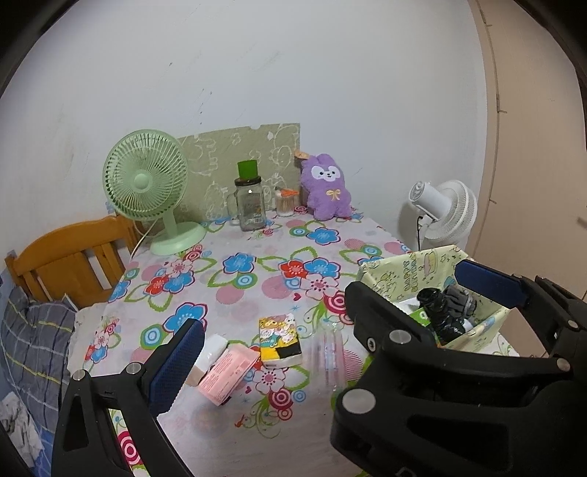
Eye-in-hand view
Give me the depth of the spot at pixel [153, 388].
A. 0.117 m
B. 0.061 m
B
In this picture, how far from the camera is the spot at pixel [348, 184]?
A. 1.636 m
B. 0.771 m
B
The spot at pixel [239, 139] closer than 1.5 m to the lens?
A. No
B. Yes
B
